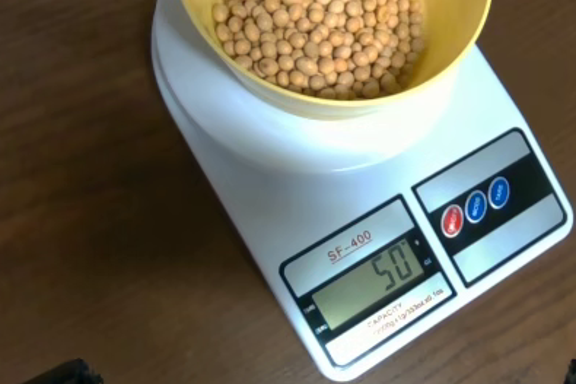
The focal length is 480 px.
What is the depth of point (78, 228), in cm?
22.3
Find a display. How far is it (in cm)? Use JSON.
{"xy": [391, 270], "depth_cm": 22.0}
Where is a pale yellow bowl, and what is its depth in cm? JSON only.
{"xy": [458, 16], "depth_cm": 19.1}
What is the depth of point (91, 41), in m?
0.240
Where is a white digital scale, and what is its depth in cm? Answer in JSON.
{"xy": [384, 240], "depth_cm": 22.1}
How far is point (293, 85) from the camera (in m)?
0.192
